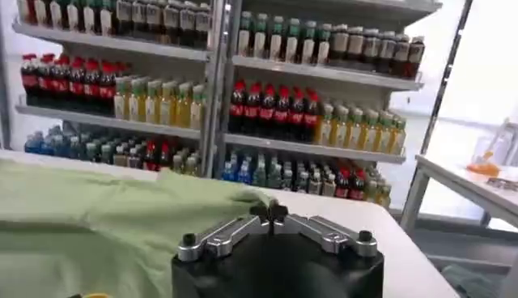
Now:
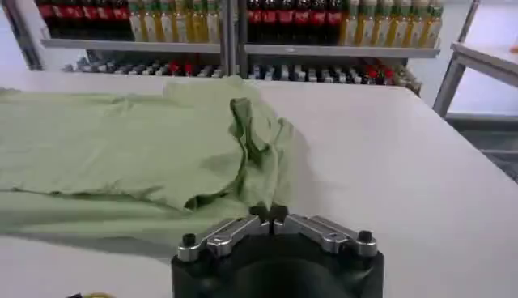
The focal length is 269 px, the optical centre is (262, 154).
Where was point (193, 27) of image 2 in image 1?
[175, 113]
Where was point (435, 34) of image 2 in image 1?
[401, 144]
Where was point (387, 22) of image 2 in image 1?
[358, 128]
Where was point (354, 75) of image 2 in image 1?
[328, 172]
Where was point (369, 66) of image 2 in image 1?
[342, 164]
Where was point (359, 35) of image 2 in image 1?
[333, 137]
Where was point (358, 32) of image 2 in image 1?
[332, 134]
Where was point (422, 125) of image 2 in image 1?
[400, 256]
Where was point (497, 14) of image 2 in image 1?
[448, 130]
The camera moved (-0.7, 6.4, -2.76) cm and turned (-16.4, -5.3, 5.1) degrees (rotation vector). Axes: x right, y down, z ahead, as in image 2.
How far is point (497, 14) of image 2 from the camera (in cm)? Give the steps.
Same point in image 1: (448, 130)
Lens distortion: small
Without the rotation = (448, 130) rotated by (16.4, 5.3, -5.1) degrees = (499, 22)
Disparity in y = 22 - 14 = 8 px, too small to triangulate
Estimated depth ≈ 165.9 cm
